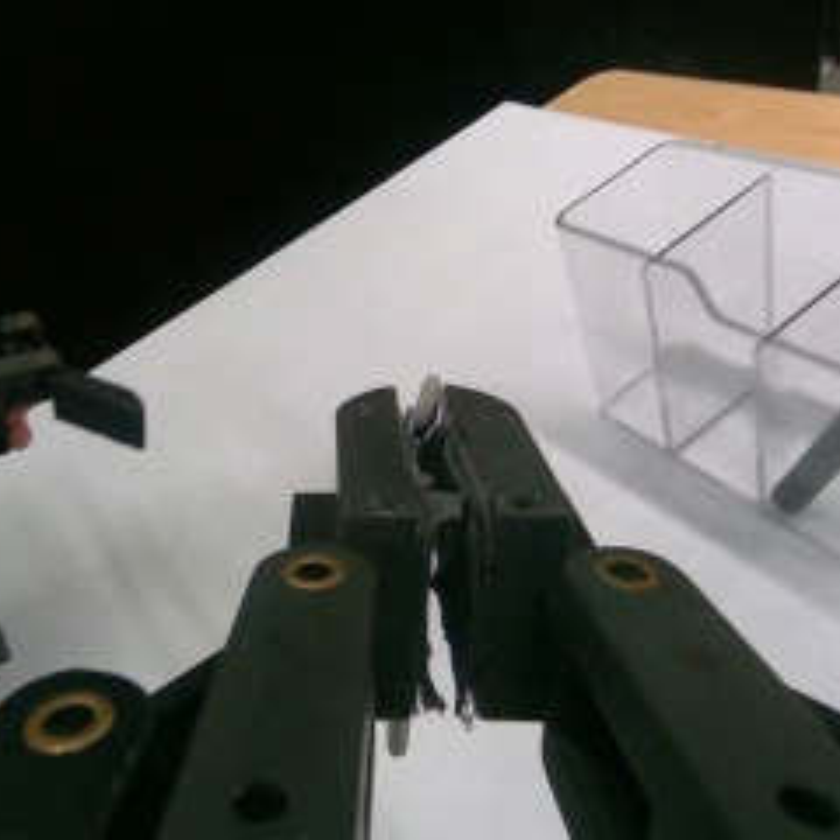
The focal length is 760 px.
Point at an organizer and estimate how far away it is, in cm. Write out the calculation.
Location: (761, 267)
Endpoints: (751, 501), (815, 171)
Size in pixels = √((815 - 751)² + (501 - 171)²) = 336 px
Actual size ≈ 11.3 cm
Distance from the camera = focal length · actual size / size in pixels = 760 · 11.3 / 336 = 25.6 cm
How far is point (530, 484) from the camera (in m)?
0.086
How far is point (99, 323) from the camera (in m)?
1.249
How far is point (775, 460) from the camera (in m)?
0.248
